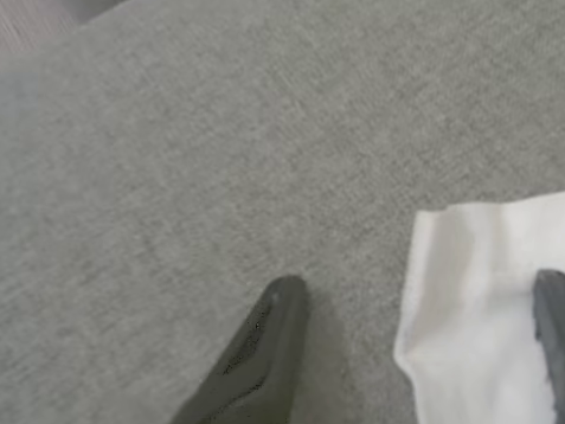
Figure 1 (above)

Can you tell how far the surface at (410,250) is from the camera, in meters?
0.101 m
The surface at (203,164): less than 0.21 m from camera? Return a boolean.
true
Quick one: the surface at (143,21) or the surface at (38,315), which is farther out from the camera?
the surface at (143,21)
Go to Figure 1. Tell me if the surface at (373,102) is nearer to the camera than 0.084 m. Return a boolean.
false
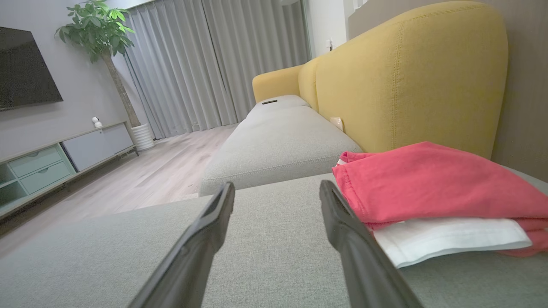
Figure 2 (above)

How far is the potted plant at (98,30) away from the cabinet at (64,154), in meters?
1.799 m
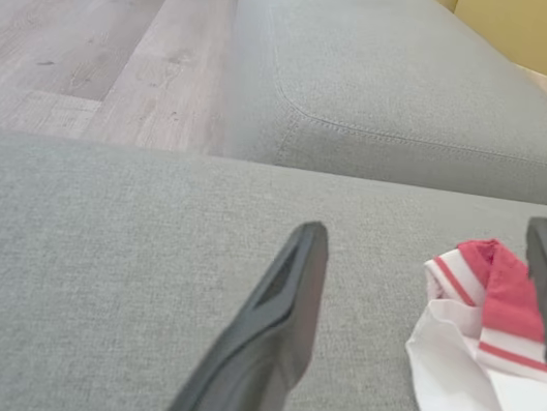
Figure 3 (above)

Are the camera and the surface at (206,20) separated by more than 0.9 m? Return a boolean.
true
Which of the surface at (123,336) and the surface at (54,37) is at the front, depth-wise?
the surface at (123,336)
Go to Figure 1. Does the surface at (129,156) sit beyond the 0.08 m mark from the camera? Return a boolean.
true
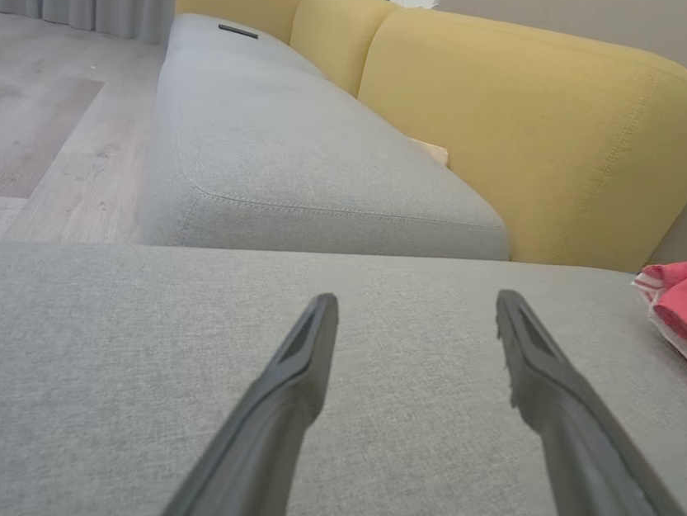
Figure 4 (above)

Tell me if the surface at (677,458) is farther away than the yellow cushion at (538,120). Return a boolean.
false
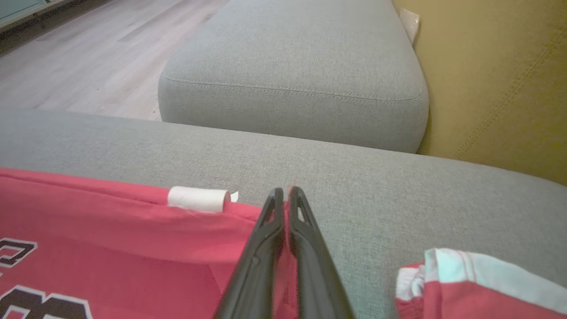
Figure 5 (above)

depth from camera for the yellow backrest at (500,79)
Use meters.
0.284 m
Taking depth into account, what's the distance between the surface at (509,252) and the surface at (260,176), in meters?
0.227 m
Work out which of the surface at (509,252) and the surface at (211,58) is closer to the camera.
the surface at (509,252)
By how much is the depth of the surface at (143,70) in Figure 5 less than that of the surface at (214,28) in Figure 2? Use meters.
2.176 m
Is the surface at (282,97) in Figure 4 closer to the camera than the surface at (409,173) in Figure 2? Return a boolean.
false
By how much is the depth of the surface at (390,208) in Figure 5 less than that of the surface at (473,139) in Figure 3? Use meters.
0.409 m
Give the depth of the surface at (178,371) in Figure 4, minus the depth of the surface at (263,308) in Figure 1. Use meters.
0.112 m
